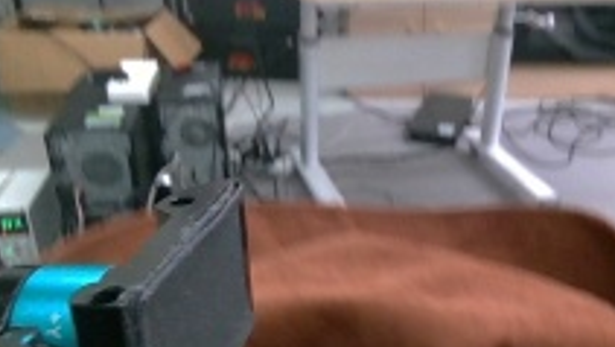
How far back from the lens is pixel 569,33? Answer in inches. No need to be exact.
approximately 99 inches

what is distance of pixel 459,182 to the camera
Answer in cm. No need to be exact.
approximately 188 centimeters

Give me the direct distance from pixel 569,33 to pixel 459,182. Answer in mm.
approximately 1079 millimeters

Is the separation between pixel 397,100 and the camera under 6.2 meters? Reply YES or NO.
YES

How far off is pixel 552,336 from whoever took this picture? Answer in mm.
approximately 180 millimeters

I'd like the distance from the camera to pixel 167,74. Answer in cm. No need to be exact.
approximately 172 centimeters

